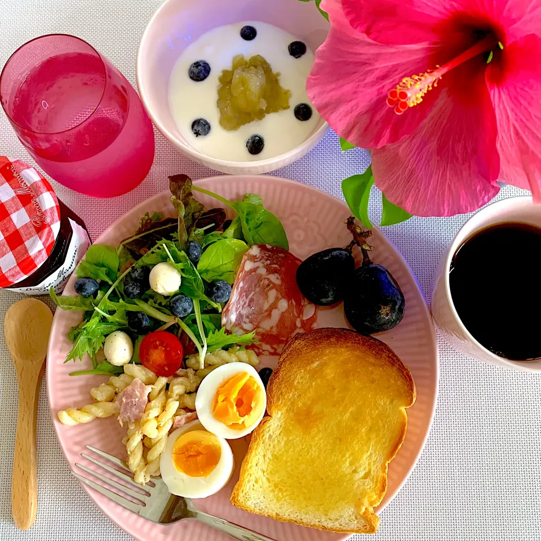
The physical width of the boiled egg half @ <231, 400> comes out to 0.041 m.
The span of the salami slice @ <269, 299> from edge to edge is 0.056 m.
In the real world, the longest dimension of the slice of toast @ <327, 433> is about 0.121 m.
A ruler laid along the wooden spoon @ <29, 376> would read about 0.146 m.
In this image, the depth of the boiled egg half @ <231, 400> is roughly 0.446 m.
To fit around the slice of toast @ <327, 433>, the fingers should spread 0.081 m.
